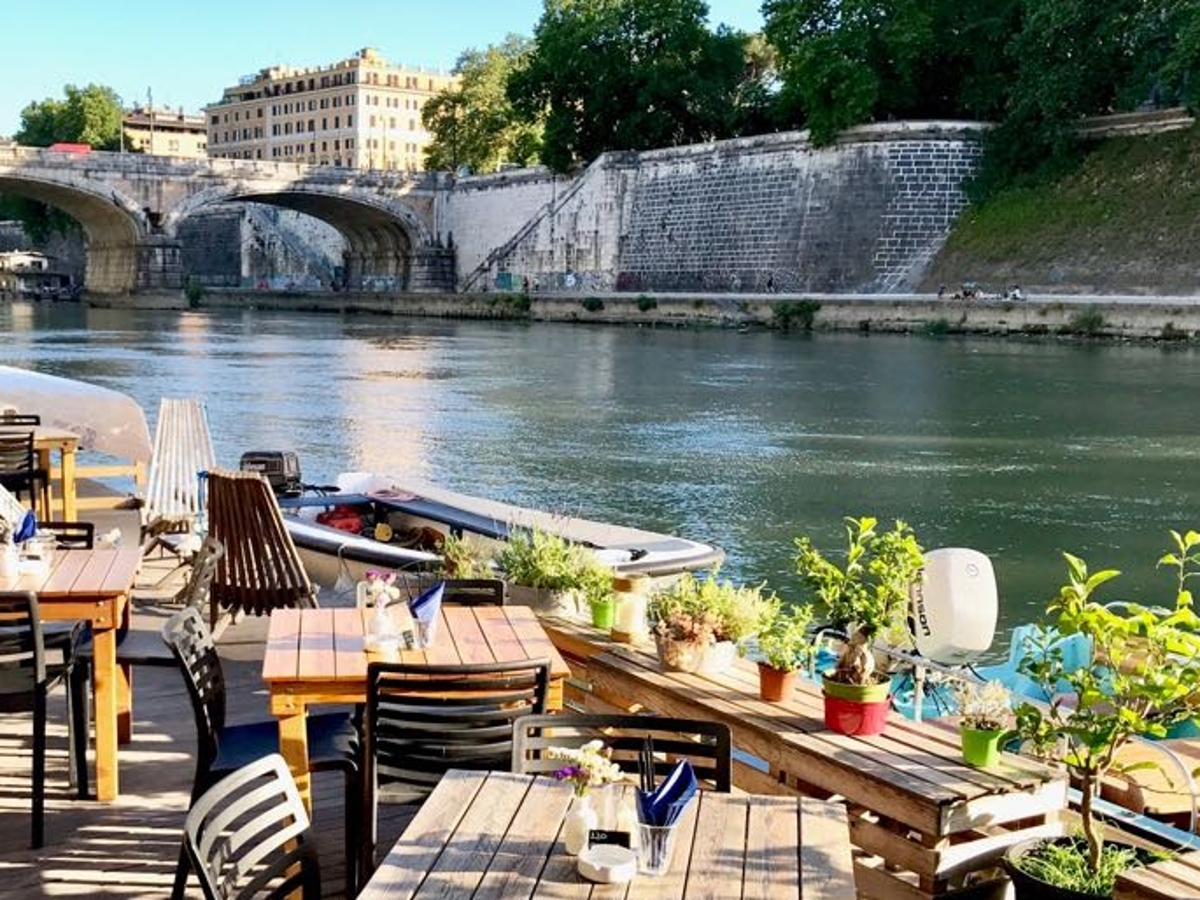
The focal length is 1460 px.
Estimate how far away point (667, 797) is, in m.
2.25
